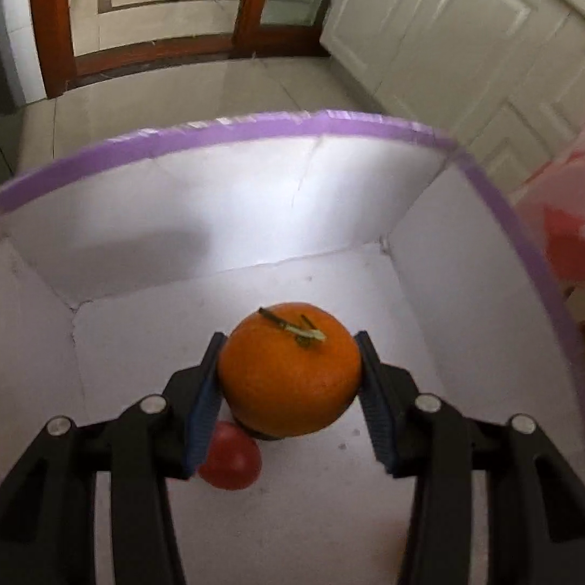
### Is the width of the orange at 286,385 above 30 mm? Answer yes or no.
Yes

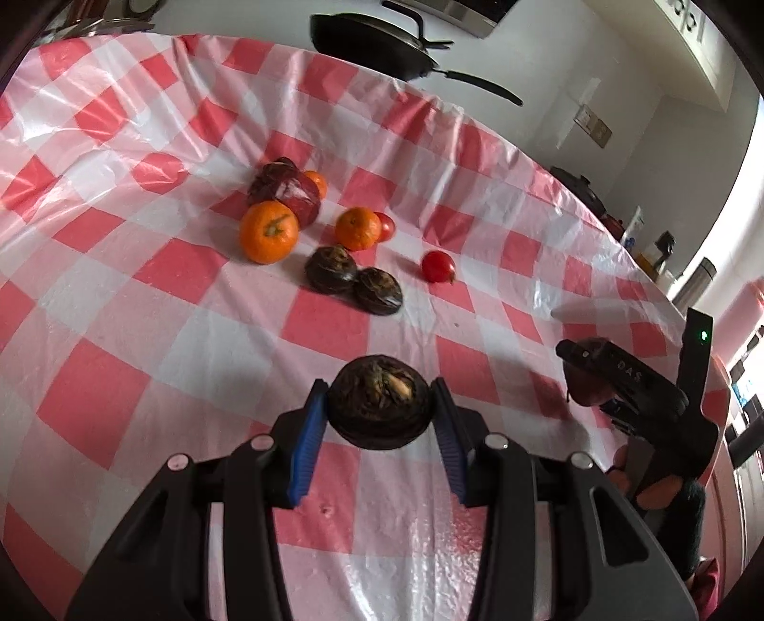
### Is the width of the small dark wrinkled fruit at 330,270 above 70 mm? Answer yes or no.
No

